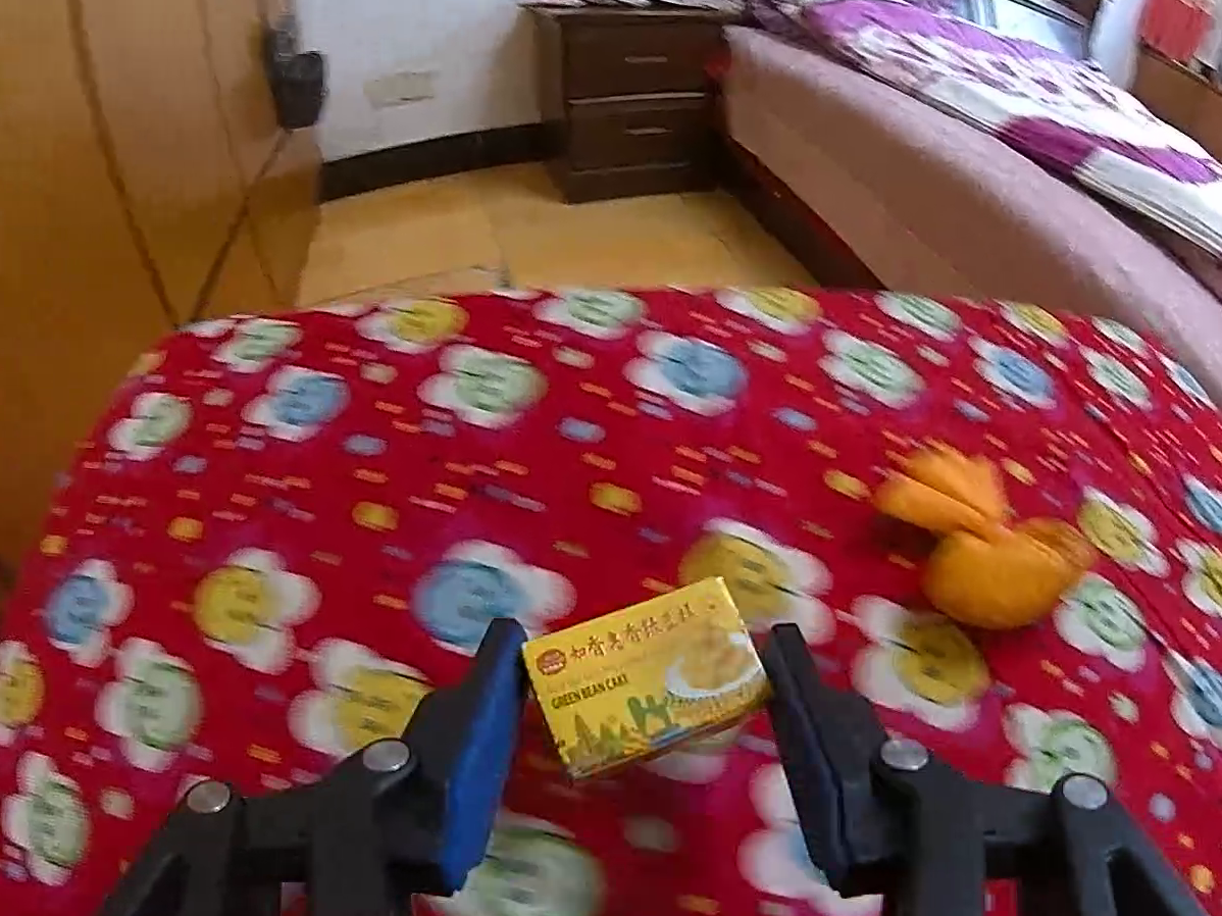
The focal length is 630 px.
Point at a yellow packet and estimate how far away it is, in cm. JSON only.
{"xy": [659, 673], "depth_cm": 10.6}
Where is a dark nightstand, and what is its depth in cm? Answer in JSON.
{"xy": [619, 74], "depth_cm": 125.3}
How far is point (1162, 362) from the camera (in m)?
0.261
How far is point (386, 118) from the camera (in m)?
1.414
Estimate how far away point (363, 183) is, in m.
1.524
